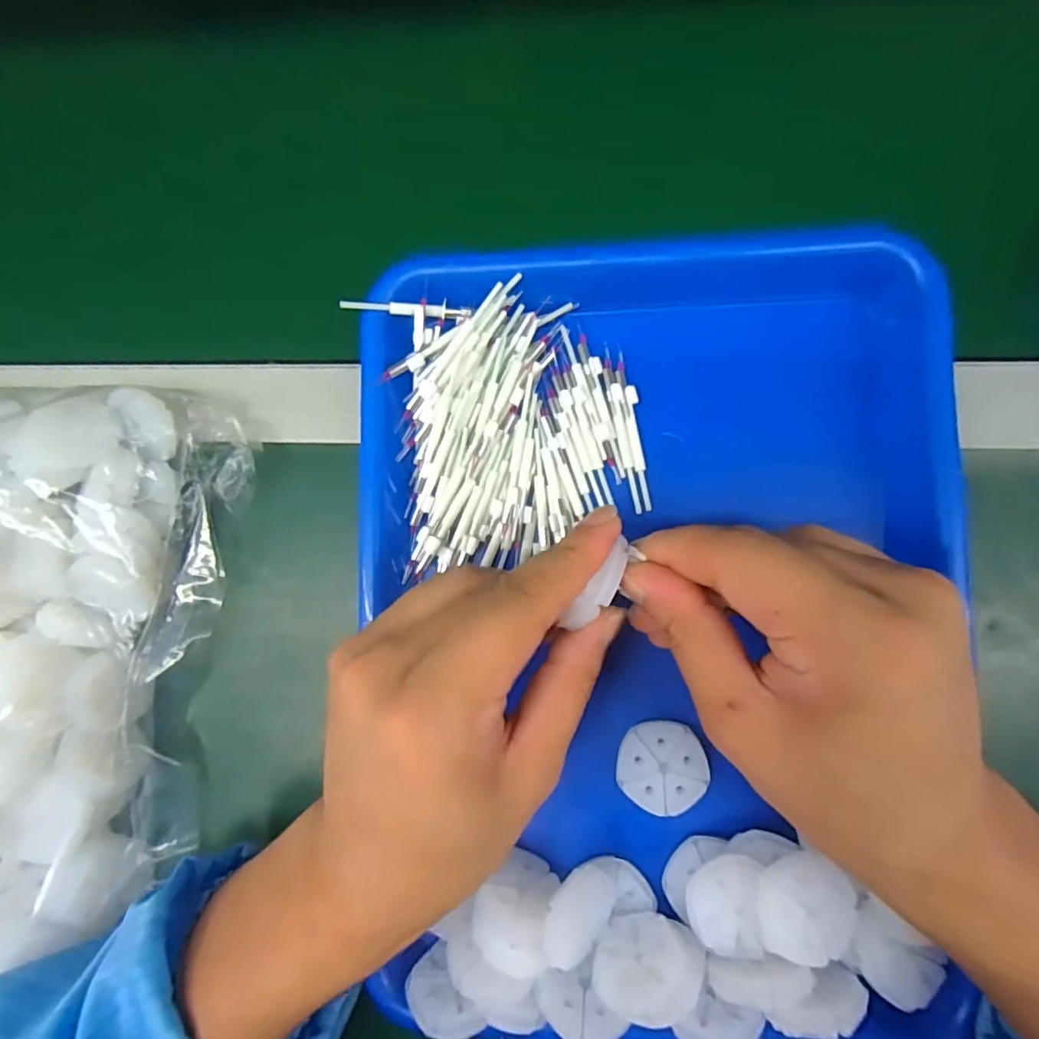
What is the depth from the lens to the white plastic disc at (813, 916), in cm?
22.3
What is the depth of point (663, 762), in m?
0.253
